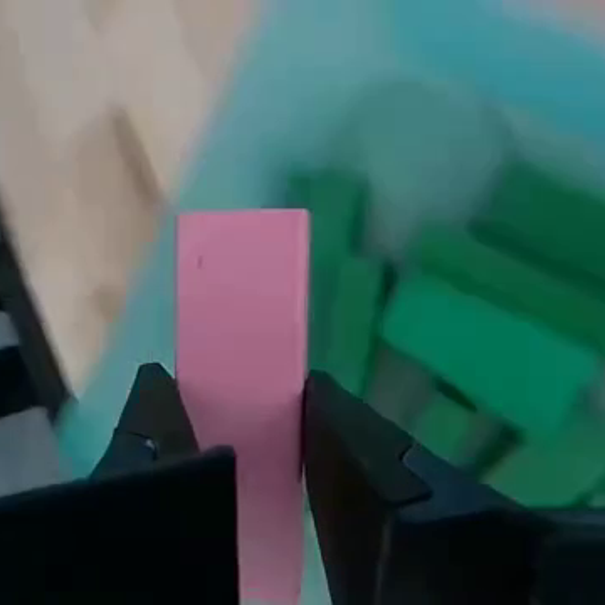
nearer to lens (the green block at x=523, y=370 / the pink block at x=242, y=249): The pink block.
the green block at x=523, y=370 physical width: 2.9 centimeters.
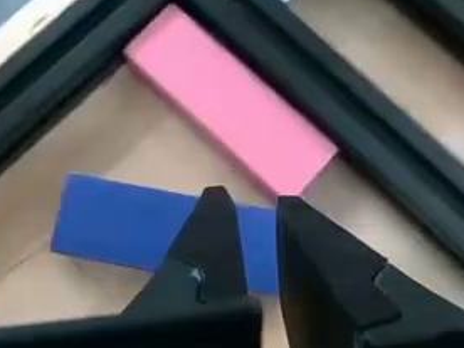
the pink block at x=253, y=123 physical width: 2.4 centimeters.
